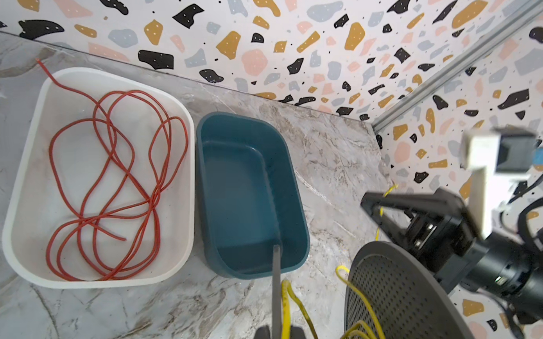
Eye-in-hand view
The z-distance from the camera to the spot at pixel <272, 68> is 571 mm.
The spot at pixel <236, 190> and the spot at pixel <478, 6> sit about 610 mm from each other.
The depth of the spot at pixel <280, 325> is 83 mm.
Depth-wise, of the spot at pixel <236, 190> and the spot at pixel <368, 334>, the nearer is the spot at pixel <368, 334>.
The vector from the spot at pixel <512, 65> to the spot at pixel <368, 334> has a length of 769 mm.
